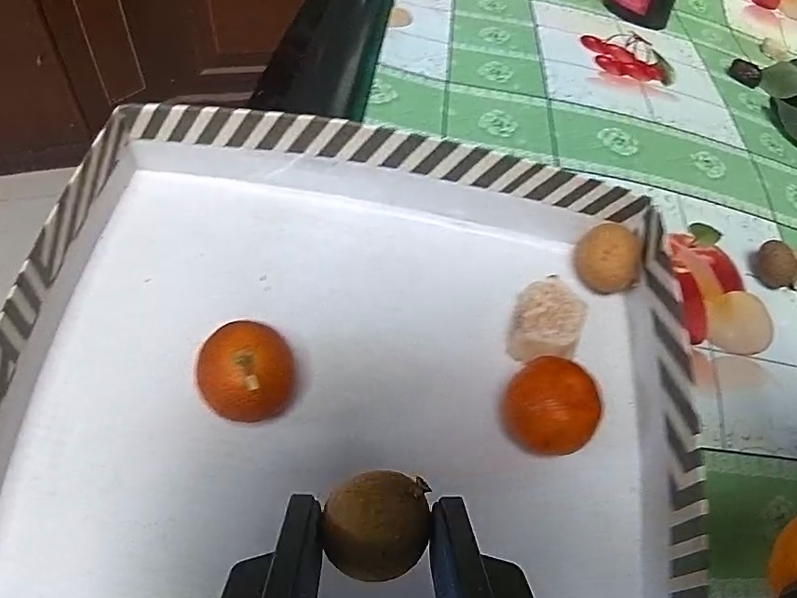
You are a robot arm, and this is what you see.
**Question:** If you swept your gaze across the photo from one side edge to the other, which edge, left or right, should you start from to reach the small brown round fruit seen at (610, 251) as late as possible?
**Answer:** Left

**Question:** Which direction, left or right from the camera's perspective, does the brownish-green fruit seen at (377, 517) travel if someone pushes it directly away from the orange seen at (553, 407)?
**Answer:** Left

**Question:** If the small brown round fruit seen at (610, 251) drifted to the left in the image and the brownish-green fruit seen at (377, 517) didn't move, would the two get closer horizontally?
**Answer:** Yes

**Question:** If the camera's near clipping plane were pushed steadily outward, which of the orange seen at (553, 407) or the brownish-green fruit seen at (377, 517) would get clipped first?
**Answer:** The brownish-green fruit

**Question:** With only the camera's flash lighting them and equally reflective surfaces, which should I tell someone will look brighter, the orange seen at (553, 407) or the brownish-green fruit seen at (377, 517)?
**Answer:** The brownish-green fruit

